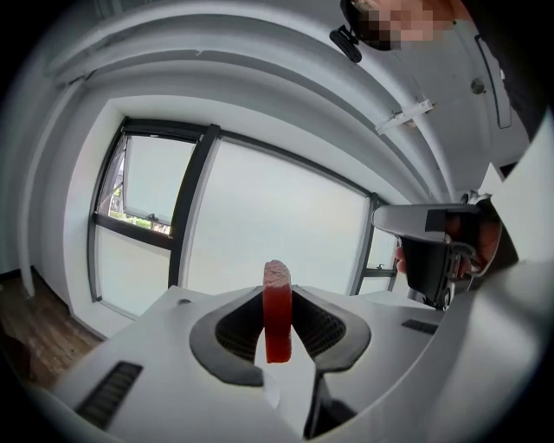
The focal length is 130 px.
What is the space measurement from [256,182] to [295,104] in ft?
1.953

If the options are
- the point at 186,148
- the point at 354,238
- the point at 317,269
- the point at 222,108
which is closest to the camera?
the point at 222,108

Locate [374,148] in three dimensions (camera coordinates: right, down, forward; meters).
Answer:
(0.818, -0.631, 0.859)

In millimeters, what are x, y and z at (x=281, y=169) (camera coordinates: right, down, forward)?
(37, -424, 977)

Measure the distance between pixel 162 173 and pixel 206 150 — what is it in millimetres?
417

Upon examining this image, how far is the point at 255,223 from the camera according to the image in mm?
933

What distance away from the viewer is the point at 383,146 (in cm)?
79.6

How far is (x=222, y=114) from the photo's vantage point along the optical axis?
2.063ft

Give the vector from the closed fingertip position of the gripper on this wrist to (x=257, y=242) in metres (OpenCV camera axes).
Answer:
(-0.151, 0.090, 0.832)

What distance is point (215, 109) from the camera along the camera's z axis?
58.5 centimetres

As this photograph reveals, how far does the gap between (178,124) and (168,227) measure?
2.542ft

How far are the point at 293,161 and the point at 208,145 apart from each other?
25.26 inches

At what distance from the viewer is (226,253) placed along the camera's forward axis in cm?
87.6

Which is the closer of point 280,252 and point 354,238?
point 280,252

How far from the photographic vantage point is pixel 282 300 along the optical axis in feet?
0.249

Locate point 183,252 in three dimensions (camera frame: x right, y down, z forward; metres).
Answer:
(-0.599, 0.187, 0.727)

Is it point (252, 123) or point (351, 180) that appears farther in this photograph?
point (351, 180)

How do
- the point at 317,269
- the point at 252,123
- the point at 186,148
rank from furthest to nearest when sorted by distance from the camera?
the point at 317,269 → the point at 186,148 → the point at 252,123

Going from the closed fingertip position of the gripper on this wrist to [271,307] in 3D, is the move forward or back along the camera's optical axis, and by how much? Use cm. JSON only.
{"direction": "back", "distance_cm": 3.5}

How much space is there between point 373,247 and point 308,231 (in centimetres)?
91.3

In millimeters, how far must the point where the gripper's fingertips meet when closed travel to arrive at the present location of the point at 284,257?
927

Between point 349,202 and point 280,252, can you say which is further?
point 349,202

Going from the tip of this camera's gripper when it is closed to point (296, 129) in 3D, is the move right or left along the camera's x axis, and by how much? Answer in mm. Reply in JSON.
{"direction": "right", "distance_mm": 108}

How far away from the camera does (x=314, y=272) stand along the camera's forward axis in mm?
1104

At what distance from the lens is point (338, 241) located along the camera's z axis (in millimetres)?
1175

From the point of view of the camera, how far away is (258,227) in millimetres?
940

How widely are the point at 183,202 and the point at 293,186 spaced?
0.791 meters
